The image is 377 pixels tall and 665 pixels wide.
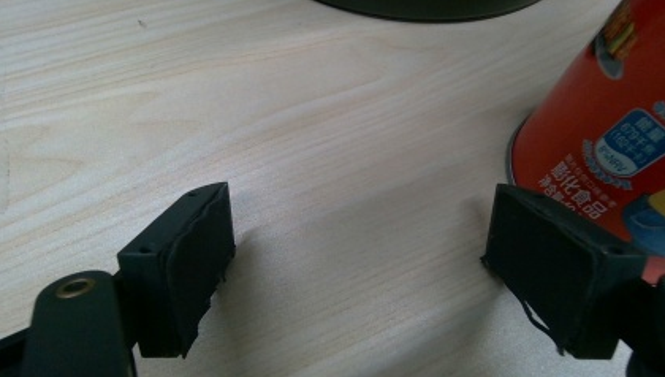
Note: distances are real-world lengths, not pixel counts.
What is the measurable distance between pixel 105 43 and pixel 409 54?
0.131 meters

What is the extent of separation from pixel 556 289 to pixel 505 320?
32 millimetres

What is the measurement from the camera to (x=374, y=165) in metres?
0.119

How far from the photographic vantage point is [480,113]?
13.0 centimetres

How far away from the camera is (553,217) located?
71mm

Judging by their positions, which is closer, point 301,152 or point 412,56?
point 301,152

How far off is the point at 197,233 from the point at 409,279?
2.41 inches

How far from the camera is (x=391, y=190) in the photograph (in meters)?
0.115

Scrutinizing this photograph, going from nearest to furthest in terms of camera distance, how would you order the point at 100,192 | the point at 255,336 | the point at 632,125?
1. the point at 632,125
2. the point at 255,336
3. the point at 100,192

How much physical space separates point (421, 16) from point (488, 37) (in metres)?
0.031

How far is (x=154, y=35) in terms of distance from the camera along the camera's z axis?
0.151m

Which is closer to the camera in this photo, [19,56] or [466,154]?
[466,154]

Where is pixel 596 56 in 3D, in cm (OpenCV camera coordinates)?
(6.3, -3.2, 8.2)

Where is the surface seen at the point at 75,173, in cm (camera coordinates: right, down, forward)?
(-8.8, -0.5, 11.7)

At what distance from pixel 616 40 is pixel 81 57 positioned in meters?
0.183

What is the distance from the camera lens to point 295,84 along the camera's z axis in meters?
0.137

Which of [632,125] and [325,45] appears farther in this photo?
[325,45]

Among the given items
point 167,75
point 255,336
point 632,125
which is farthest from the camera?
point 167,75

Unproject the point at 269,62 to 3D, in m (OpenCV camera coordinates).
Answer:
(-0.026, -0.052, 0.143)

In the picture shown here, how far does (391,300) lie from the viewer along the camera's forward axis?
0.322ft

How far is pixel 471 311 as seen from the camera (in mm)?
97

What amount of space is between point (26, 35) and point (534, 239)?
8.21 inches

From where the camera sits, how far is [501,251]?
8.6 cm
